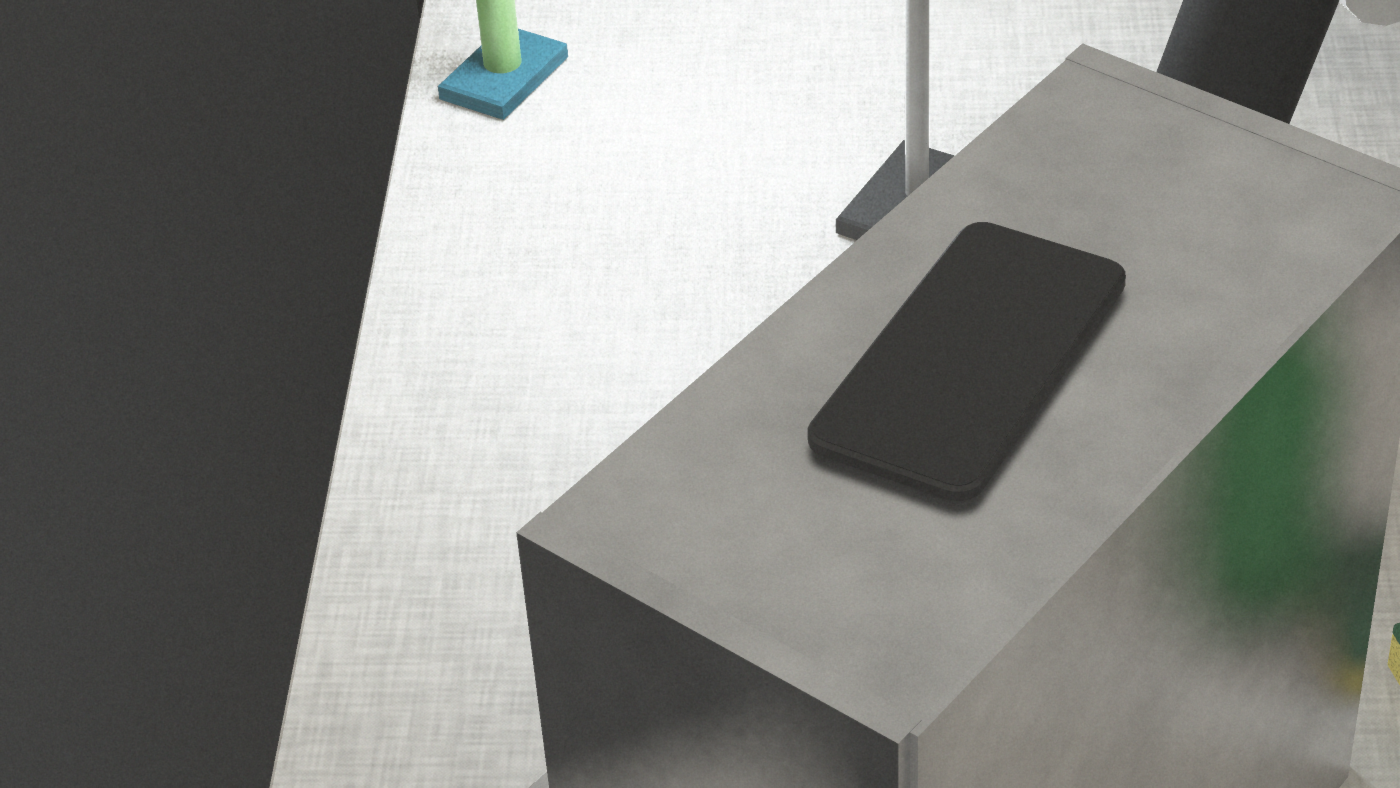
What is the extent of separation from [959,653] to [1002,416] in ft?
0.397

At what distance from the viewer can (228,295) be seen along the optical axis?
285.8 centimetres

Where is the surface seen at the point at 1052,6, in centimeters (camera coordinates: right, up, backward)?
(24.6, 27.0, -202.7)

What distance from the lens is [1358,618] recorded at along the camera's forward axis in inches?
55.21

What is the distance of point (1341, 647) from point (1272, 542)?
0.166 m

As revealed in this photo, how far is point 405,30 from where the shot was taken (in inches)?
125.33

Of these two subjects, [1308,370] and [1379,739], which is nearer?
[1308,370]

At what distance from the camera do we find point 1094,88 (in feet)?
4.311

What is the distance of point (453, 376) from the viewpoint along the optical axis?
69.58 inches

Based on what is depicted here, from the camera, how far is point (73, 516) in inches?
103.72

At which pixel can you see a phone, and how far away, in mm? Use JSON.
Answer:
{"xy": [967, 361], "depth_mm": 1168}

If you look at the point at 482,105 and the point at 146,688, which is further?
the point at 146,688

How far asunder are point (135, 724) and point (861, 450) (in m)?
1.439

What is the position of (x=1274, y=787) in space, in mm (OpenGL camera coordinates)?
(278, -190, -1403)

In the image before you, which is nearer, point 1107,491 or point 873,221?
point 1107,491

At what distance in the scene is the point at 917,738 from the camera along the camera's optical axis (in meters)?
1.033

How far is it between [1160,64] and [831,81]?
40.6 cm

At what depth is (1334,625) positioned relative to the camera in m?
1.376
